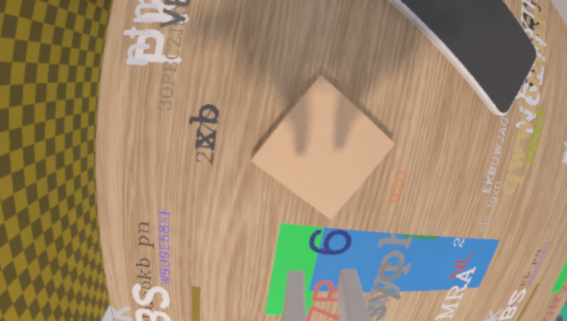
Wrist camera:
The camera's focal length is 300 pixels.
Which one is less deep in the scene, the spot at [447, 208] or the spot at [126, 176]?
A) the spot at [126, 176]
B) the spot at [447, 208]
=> A) the spot at [126, 176]
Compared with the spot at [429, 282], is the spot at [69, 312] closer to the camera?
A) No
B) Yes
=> A) No
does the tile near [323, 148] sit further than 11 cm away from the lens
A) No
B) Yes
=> B) Yes
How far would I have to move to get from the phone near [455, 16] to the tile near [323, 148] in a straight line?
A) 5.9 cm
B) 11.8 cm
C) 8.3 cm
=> B) 11.8 cm
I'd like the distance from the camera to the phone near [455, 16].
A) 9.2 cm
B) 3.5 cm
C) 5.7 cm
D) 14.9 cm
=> D) 14.9 cm
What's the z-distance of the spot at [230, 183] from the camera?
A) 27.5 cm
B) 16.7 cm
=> B) 16.7 cm
